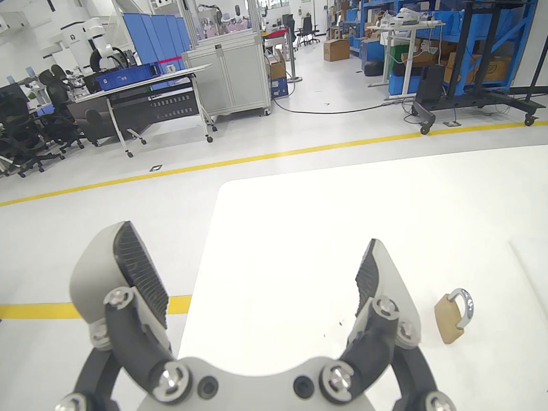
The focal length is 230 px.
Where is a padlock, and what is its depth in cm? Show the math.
Location: (450, 319)
Opposite edges: (448, 294), (462, 334)
Size in the image = sqrt((462 - 448)**2 + (334 - 294)**2) = 42 px
Actual size ~ 4.1 cm
Depth = focal length * actual size / size in the image = 230 * 4.1 / 42 = 22.5 cm
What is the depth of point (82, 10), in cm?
307.4
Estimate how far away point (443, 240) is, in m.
0.332
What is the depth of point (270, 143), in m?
2.438
